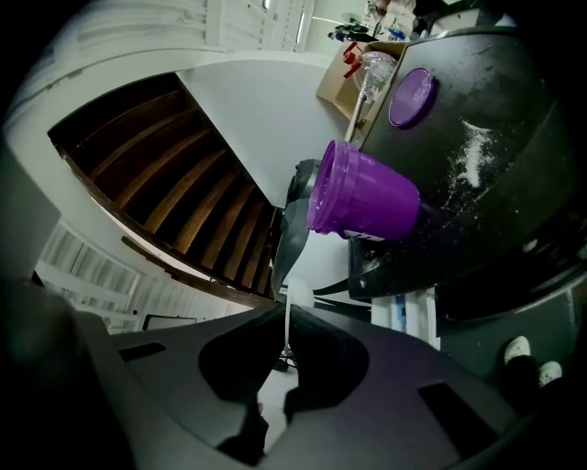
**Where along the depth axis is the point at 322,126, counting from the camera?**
Roughly 107.7 centimetres from the viewpoint.

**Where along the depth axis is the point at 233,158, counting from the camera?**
Roughly 139.6 centimetres from the viewpoint.

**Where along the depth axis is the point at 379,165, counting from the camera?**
Roughly 17.3 centimetres from the viewpoint.

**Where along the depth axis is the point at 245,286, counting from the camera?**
Roughly 143.1 centimetres from the viewpoint.

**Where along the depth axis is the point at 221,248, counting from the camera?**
Roughly 121.4 centimetres from the viewpoint.

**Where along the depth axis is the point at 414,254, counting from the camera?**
Roughly 17.2 centimetres from the viewpoint.

